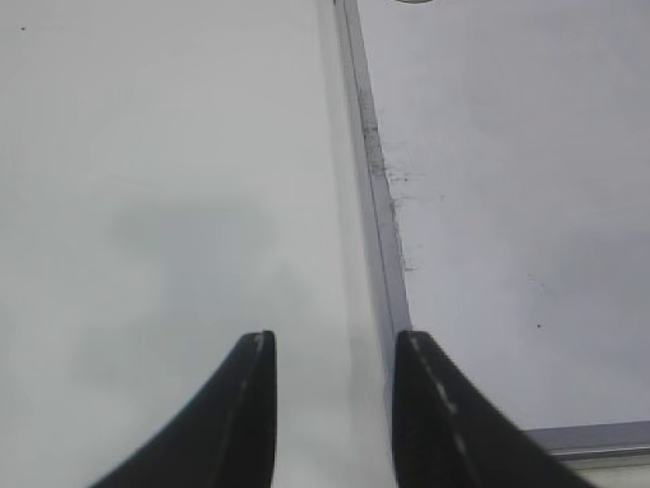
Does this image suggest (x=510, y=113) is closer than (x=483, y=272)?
No

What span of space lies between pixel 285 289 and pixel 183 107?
0.174m

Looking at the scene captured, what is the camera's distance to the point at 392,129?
424 millimetres

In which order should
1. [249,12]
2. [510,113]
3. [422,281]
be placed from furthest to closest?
[249,12] → [510,113] → [422,281]

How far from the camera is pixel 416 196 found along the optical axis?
38.9 centimetres

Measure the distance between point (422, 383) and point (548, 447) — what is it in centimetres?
23.3

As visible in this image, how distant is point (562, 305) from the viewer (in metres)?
0.342

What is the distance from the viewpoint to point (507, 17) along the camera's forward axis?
0.492 meters

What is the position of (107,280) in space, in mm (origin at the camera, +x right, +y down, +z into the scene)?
(-124, 21, 363)

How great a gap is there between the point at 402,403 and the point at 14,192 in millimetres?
370

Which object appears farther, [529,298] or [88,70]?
[88,70]

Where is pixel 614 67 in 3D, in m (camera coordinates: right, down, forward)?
(0.209, -0.128, 0.452)

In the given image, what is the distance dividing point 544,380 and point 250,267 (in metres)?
0.168

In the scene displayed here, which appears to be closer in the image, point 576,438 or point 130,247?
point 576,438

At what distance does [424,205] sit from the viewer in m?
0.385

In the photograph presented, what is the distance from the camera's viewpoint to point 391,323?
13.35 inches

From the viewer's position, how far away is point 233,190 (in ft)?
1.314

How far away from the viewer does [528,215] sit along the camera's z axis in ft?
1.239

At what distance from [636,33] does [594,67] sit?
5.5 centimetres

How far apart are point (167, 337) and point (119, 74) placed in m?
0.234

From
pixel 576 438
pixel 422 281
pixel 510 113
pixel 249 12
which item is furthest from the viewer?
pixel 249 12

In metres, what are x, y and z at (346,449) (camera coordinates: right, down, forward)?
(0.010, 0.096, 0.302)

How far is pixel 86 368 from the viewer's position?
33.1 centimetres
